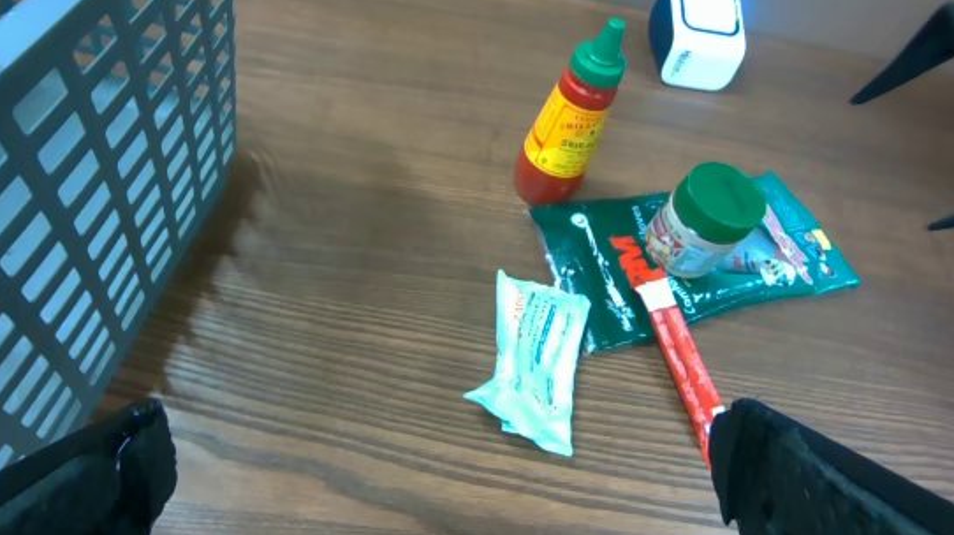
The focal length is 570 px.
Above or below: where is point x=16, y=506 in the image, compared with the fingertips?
below
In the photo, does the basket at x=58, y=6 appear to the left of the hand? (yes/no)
yes
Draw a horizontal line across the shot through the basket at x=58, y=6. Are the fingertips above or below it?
below
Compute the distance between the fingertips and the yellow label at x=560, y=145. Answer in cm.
~39.7 centimeters
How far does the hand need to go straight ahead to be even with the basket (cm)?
~12.9 centimeters
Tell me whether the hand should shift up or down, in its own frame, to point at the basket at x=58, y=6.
up
